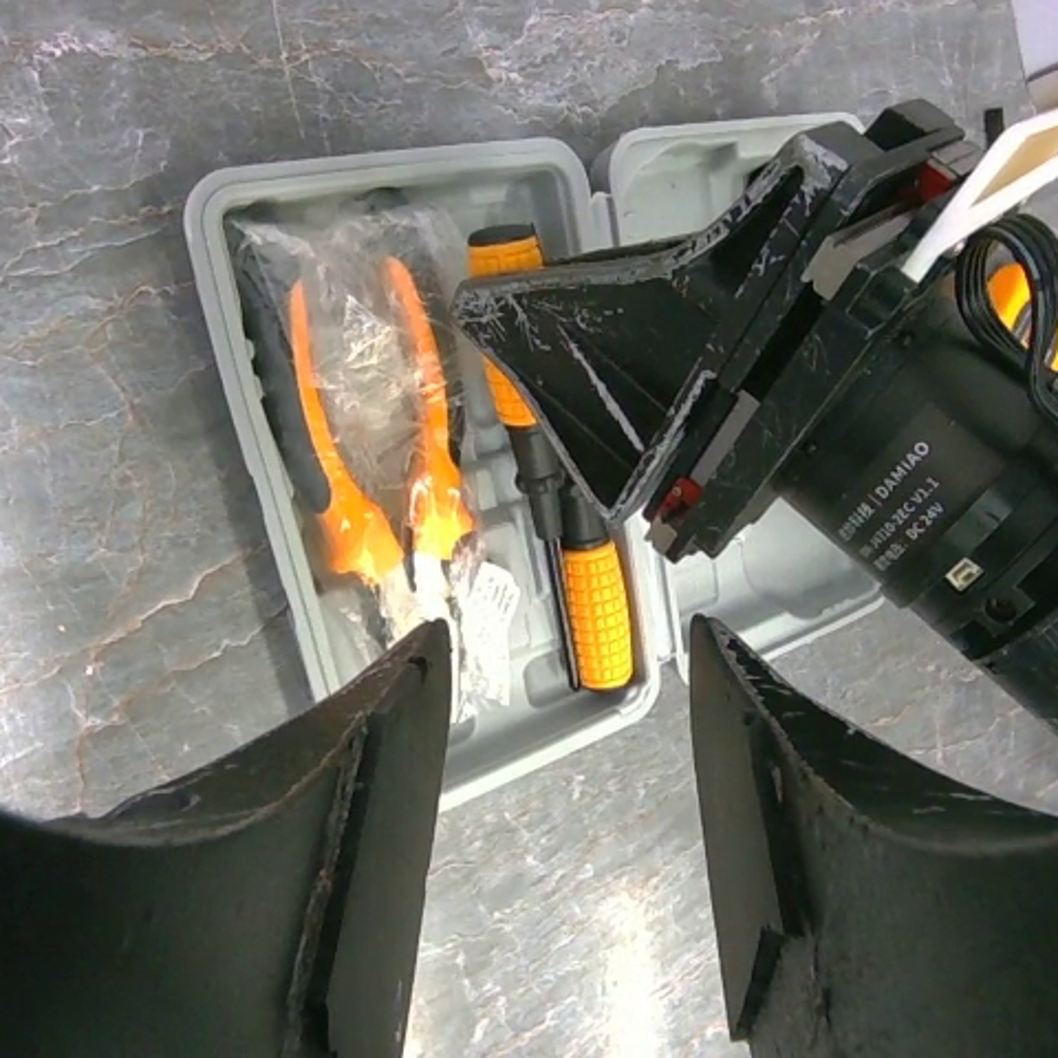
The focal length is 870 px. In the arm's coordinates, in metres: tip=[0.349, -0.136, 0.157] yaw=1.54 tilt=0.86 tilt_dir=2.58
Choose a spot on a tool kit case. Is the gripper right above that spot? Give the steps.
Tool kit case: pixel (779, 585)
Going straight down, the gripper lands at: (360, 544)
Offset right in the image ≈ 0.185 m
Offset up in the image ≈ -0.036 m
Image right, in the arm's axes = (cos(yaw), sin(yaw)) = (cos(1.54), sin(1.54)) = (0.031, 1.000)
Image up, in the arm's axes = (-sin(yaw), cos(yaw)) = (-1.000, 0.031)
Move = offset right · image right + offset up · image up = 0.185 · (0.031, 1.000) + (-0.036) · (-1.000, 0.031) = (0.042, 0.184) m
New position = tip + move = (0.349, -0.136) + (0.042, 0.184) = (0.391, 0.048) m
Distance to move = √(0.042² + 0.184²) = 0.189 m
Lined up (within 0.02 m)? 0.189 ≥ 0.02, so no
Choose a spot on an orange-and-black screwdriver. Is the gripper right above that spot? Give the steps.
Orange-and-black screwdriver: pixel (589, 578)
Going straight down, the gripper lands at: (360, 544)
Offset right in the image ≈ 0.080 m
Offset up in the image ≈ -0.020 m
Image right, in the arm's axes = (cos(yaw), sin(yaw)) = (cos(1.54), sin(1.54)) = (0.031, 1.000)
Image up, in the arm's axes = (-sin(yaw), cos(yaw)) = (-1.000, 0.031)
Move = offset right · image right + offset up · image up = 0.080 · (0.031, 1.000) + (-0.020) · (-1.000, 0.031) = (0.022, 0.079) m
New position = tip + move = (0.349, -0.136) + (0.022, 0.079) = (0.371, -0.057) m
Distance to move = √(0.022² + 0.079²) = 0.082 m
Lined up (within 0.02 m)? 0.082 ≥ 0.02, so no
